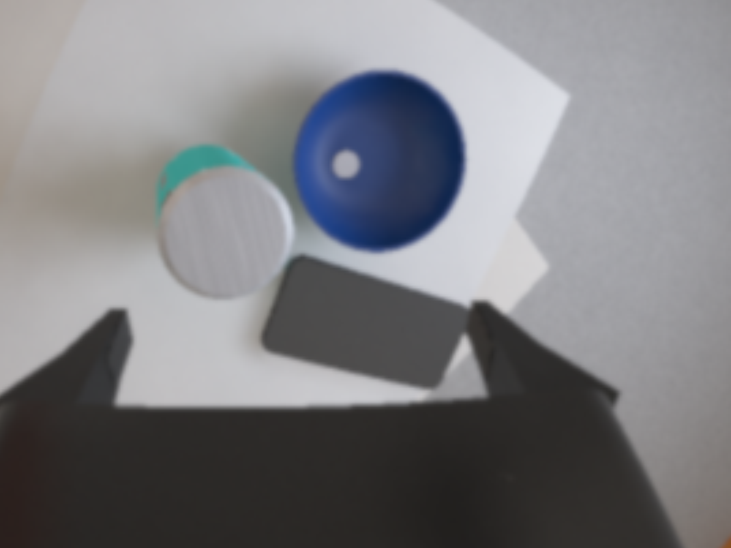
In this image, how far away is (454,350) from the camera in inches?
18.84

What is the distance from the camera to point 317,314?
1.401 ft

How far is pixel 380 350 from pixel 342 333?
0.04 m

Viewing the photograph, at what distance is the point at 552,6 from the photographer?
1.20 meters

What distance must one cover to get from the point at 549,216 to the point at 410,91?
41.22 inches

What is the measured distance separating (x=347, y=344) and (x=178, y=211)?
0.21 m

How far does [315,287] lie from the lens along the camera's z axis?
420 millimetres

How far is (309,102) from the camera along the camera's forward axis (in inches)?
15.21

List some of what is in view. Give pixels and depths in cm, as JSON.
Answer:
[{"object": "bowl", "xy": [391, 159], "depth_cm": 41.5}, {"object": "phone", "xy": [364, 325], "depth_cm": 44.3}, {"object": "can", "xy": [219, 224], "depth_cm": 26.9}]

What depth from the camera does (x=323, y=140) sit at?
0.39 metres

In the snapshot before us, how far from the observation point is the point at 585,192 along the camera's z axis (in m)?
1.37

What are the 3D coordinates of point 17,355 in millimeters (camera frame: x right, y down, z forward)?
(-245, 61, 367)

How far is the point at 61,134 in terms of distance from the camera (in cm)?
33.6

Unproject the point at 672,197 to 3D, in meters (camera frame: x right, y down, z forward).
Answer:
(0.855, -0.200, 1.486)
